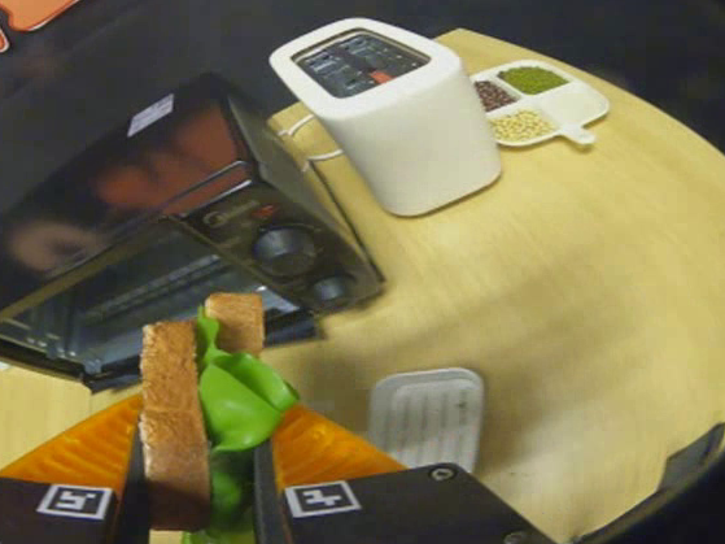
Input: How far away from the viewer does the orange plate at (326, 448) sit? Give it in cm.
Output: 10.5
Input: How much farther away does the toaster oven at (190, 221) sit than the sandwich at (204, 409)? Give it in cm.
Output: 10.9
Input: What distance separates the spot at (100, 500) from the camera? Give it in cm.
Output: 6.0
